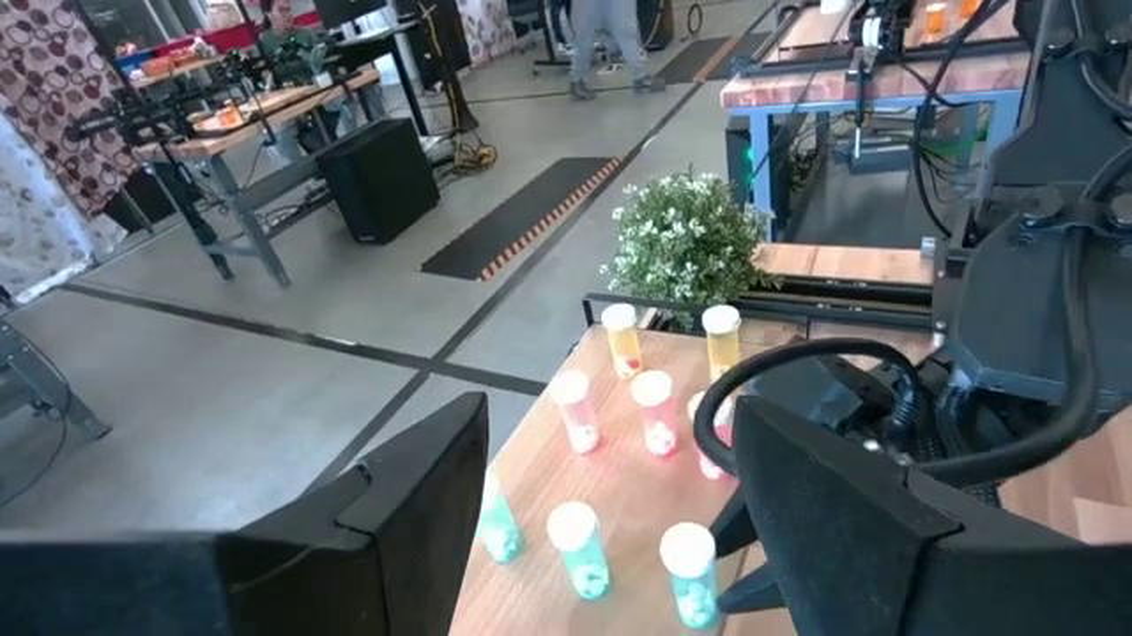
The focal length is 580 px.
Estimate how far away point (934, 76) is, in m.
1.367
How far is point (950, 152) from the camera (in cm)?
225.4
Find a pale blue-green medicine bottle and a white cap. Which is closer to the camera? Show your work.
Pale blue-green medicine bottle: at (572, 523), depth: about 31.4 cm
White cap: at (685, 541), depth: about 27.8 cm
Compare the depths: 27.8 < 31.4
Closer to the camera: white cap
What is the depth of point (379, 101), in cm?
382.5
